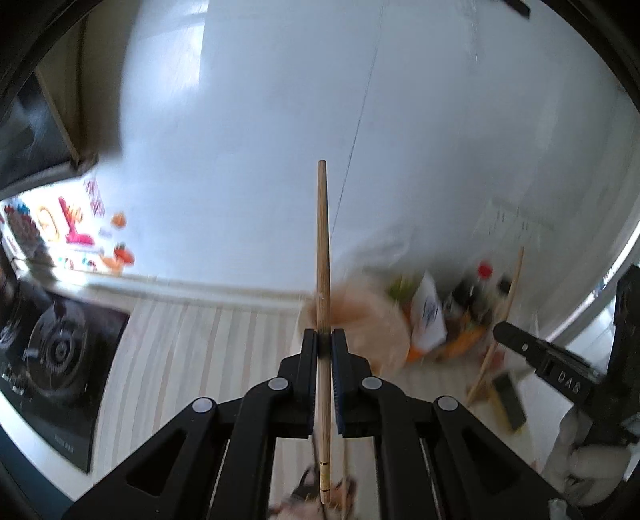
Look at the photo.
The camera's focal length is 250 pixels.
At which pixel can you see the white tiled wall, and how far away, in mm? Answer "unknown" if you can't see it.
(440, 161), 304 millimetres
